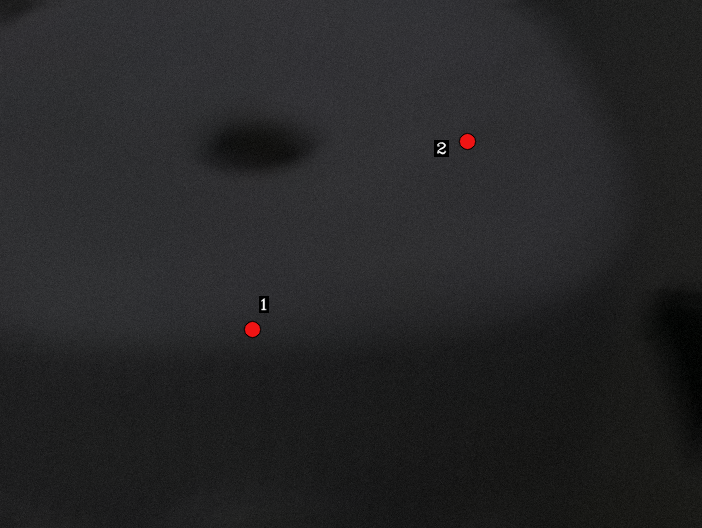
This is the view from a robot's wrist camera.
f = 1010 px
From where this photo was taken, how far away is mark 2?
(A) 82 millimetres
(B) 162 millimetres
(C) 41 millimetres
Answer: A
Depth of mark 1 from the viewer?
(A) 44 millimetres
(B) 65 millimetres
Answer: B
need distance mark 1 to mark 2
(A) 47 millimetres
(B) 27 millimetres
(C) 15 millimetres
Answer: B
